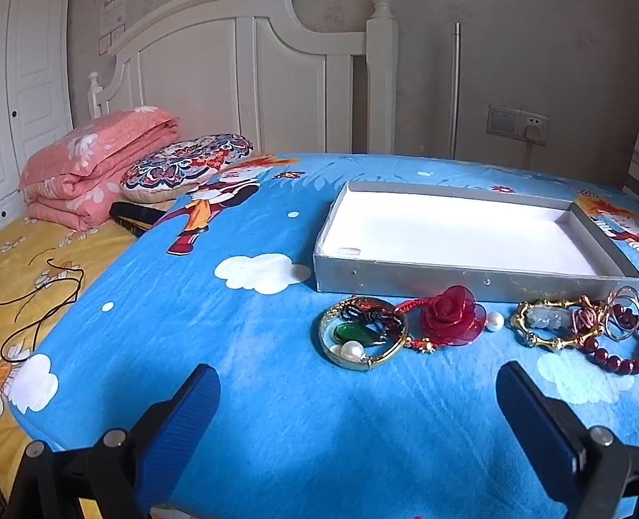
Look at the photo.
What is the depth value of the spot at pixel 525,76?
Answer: Close to 67.0 cm.
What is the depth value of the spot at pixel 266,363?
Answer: Close to 20.4 cm.
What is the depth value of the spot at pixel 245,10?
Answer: Close to 84.1 cm.
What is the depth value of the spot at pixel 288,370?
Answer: Close to 19.9 cm.
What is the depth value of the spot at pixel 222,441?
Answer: Close to 15.7 cm.
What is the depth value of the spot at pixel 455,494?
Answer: Close to 11.9 cm.
